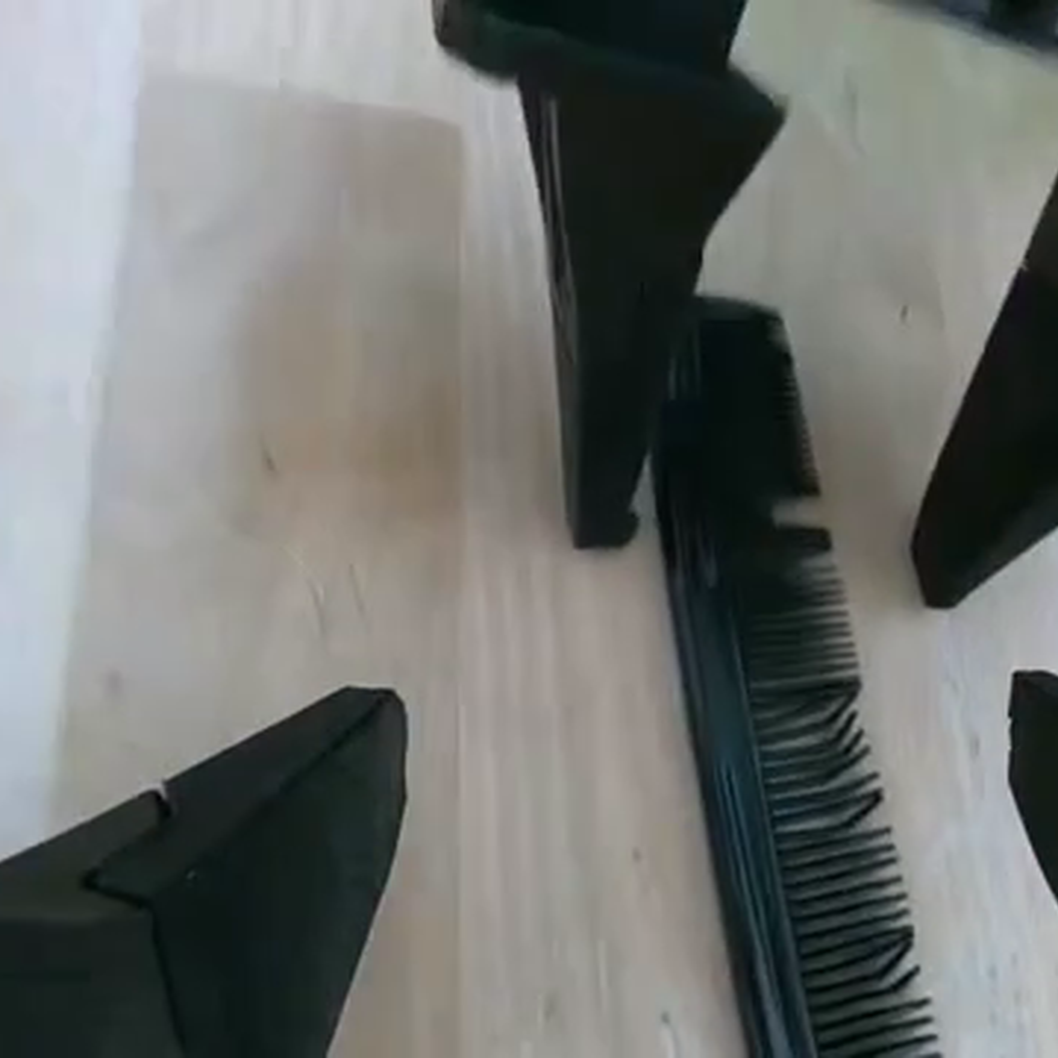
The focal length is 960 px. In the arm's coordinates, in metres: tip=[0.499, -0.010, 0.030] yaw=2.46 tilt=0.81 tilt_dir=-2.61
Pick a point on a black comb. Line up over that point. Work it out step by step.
Black comb: pixel (762, 739)
Spot straight below the gripper: (609, 754)
Error right in the image ≈ 0.024 m
Error up in the image ≈ 0.003 m
Image right, in the arm's axes = (cos(yaw), sin(yaw)) = (cos(2.46), sin(2.46)) = (-0.777, 0.630)
Image up, in the arm's axes = (-sin(yaw), cos(yaw)) = (-0.630, -0.777)
Move = error right × image right + error up × image up = 0.024 × (-0.777, 0.630) + 0.003 × (-0.630, -0.777) = (-0.021, 0.013) m
Goal = tip + move = (0.499, -0.010) + (-0.021, 0.013) = (0.478, 0.003) m
Length of the move = √((-0.021)² + 0.013²) = 0.025 m
Lined up before moving (within 0.02 m)? 0.025 ≥ 0.02, so no
